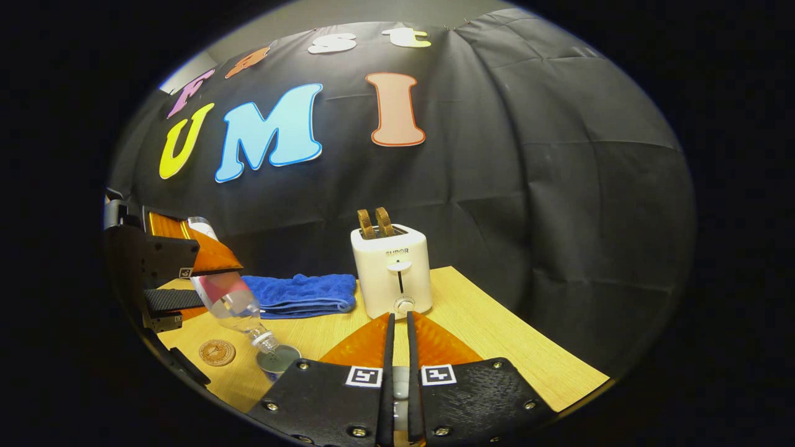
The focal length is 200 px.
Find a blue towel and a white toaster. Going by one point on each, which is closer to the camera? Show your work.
Blue towel: pixel (302, 297), depth ≈ 37.7 cm
White toaster: pixel (393, 269), depth ≈ 30.2 cm
Compare the depths: 30.2 < 37.7
Closer to the camera: white toaster
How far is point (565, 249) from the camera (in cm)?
33.9
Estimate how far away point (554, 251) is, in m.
0.367
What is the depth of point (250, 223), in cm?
44.6
